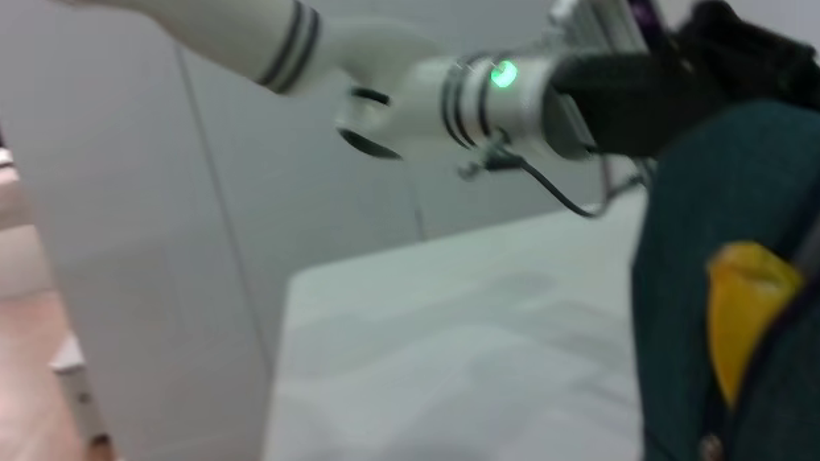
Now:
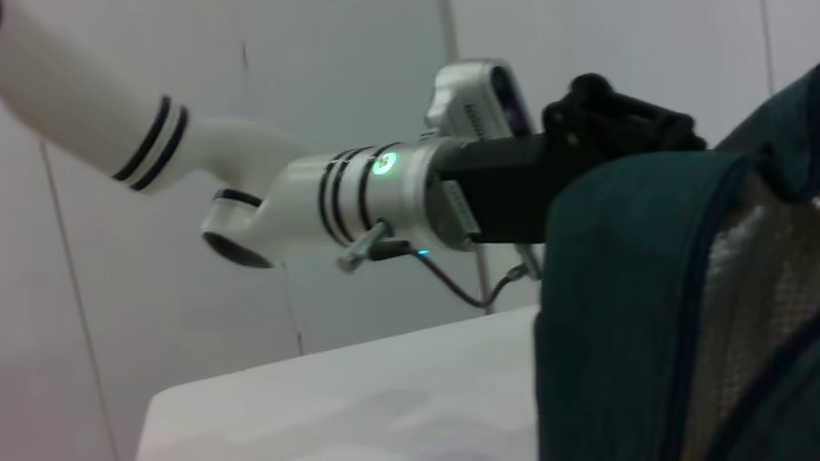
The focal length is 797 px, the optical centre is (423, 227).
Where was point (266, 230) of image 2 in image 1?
[394, 127]
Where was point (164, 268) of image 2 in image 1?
[294, 151]
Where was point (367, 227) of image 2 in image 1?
[486, 133]
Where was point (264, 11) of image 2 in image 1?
out of view
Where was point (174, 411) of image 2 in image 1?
[314, 290]
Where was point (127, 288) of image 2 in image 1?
[261, 170]
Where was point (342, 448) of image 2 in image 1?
[467, 329]
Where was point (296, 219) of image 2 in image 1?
[422, 120]
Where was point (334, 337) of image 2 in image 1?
[454, 217]
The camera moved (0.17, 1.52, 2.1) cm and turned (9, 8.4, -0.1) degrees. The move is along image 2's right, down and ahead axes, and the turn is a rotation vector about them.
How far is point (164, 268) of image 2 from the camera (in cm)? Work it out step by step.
In image 1: (294, 151)
Lens distortion: small
Without the rotation = (294, 151) rotated by (-9, -8.4, 0.1) degrees = (171, 276)
Parallax in y = 276 - 268 = 8 px, too small to triangulate
Depth by eye: about 135.3 cm
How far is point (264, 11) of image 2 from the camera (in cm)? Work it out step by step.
In image 1: out of view, so can't triangulate
Depth by eye: about 129.7 cm
